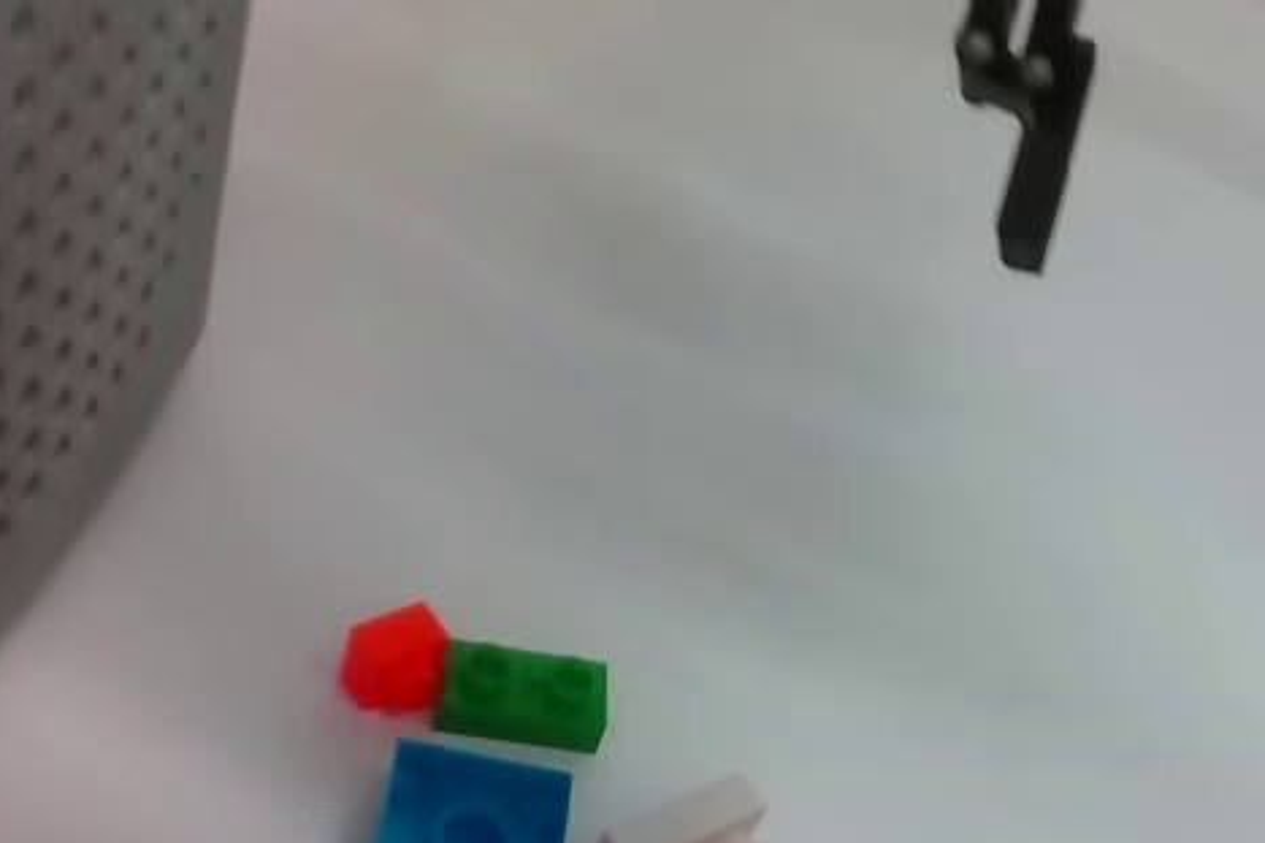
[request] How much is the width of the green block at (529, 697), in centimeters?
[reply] 1.7
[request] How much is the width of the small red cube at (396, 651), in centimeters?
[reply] 1.8
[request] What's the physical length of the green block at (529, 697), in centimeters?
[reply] 3.0
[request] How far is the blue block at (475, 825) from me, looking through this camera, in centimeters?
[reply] 28.9
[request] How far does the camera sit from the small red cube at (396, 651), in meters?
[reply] 0.303
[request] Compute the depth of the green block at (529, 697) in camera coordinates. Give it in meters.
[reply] 0.311
